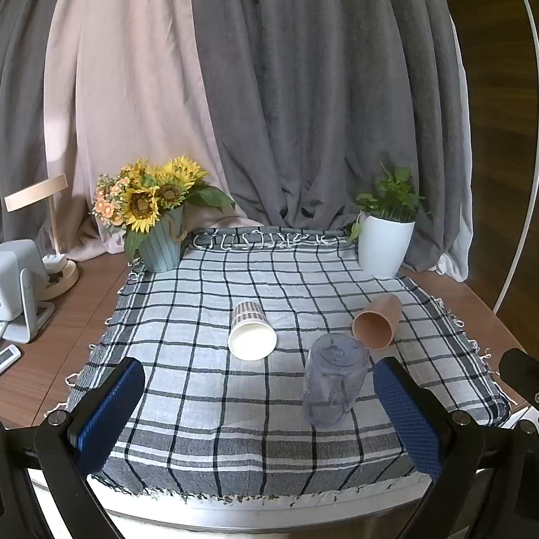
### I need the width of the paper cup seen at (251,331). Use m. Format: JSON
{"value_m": 0.070}

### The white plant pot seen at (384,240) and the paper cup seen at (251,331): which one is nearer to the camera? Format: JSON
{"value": "paper cup"}

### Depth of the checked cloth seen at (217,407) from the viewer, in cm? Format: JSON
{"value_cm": 35.0}

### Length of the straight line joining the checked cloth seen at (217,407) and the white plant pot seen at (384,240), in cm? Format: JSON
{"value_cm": 49.8}

